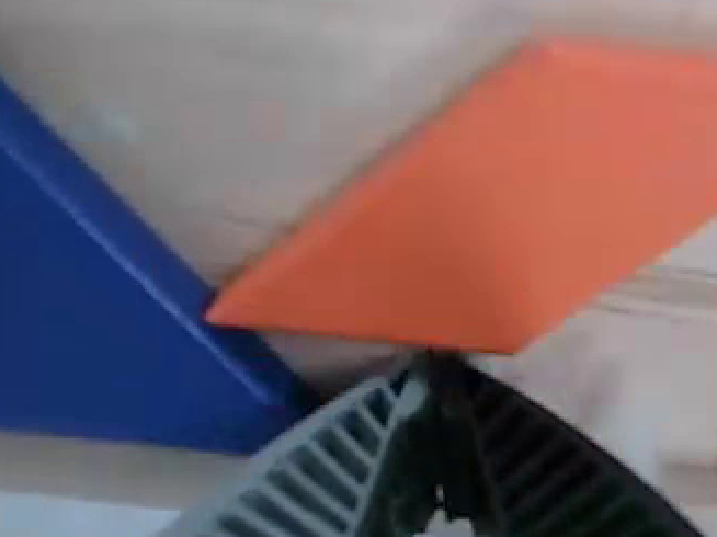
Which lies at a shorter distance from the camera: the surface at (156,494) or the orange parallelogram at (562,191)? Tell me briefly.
The orange parallelogram at (562,191), I think.

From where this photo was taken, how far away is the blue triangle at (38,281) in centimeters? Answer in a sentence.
The camera is 11.9 cm from the blue triangle at (38,281).

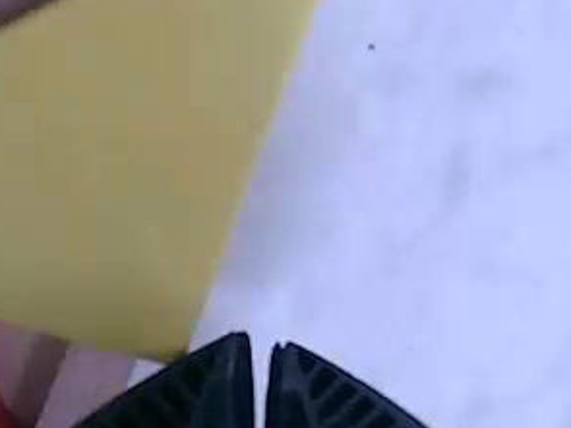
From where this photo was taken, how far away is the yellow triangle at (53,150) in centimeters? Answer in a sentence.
The camera is 11.6 cm from the yellow triangle at (53,150).

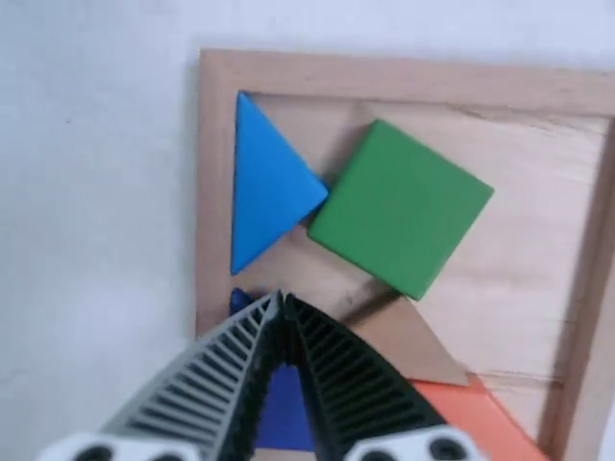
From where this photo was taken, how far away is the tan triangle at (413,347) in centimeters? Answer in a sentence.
The camera is 12.2 cm from the tan triangle at (413,347).

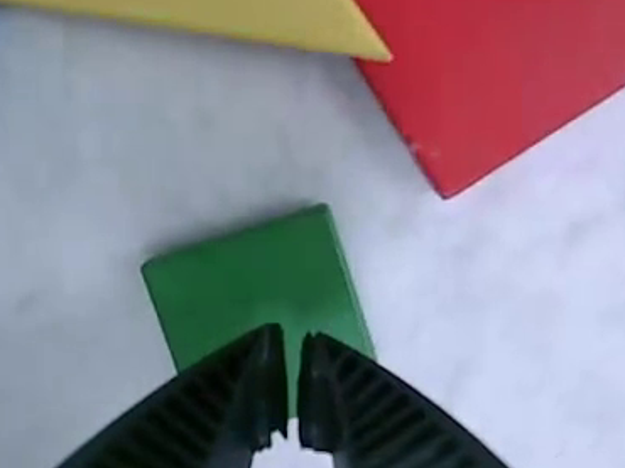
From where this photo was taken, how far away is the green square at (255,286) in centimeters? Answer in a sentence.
The camera is 13.6 cm from the green square at (255,286).

